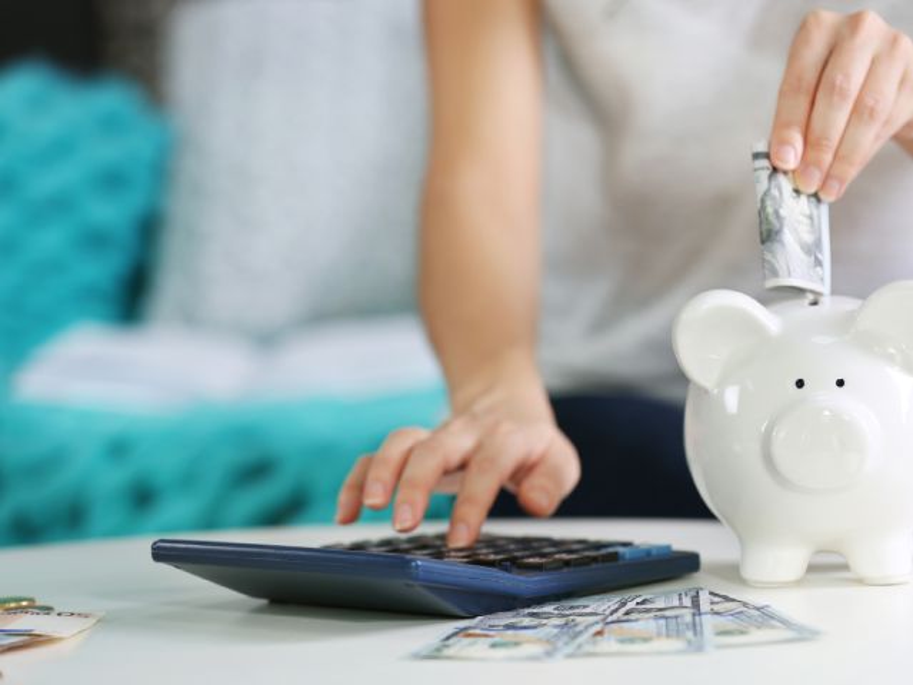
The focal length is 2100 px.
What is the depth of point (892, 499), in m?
0.852
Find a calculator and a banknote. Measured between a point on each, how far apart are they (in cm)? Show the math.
Calculator: pixel (430, 572), depth: about 78.2 cm
Banknote: pixel (529, 629), depth: about 77.8 cm
Offset across the image: about 4.2 cm
Depth offset = 78.2 - 77.8 = 0.4 cm
Straight-line distance = sqrt(offset across the image^2 + depth offset^2) = sqrt(4.2^2 + 0.4^2) = 4.2 cm
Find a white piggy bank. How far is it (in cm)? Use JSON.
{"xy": [822, 424], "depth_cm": 83.2}
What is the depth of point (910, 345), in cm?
85.1
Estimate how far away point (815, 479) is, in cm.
84.2
